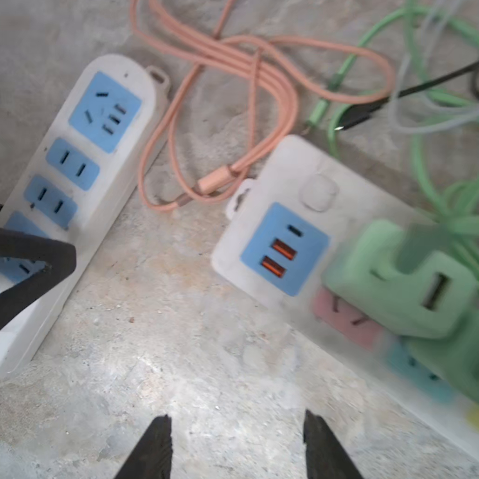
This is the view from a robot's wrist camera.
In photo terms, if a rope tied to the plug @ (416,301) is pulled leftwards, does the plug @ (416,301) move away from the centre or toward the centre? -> toward the centre
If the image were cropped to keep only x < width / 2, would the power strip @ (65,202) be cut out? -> no
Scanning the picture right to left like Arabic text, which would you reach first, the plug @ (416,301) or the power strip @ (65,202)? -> the plug
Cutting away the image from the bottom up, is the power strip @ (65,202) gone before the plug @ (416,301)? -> no
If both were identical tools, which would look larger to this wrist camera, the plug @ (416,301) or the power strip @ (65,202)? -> the plug
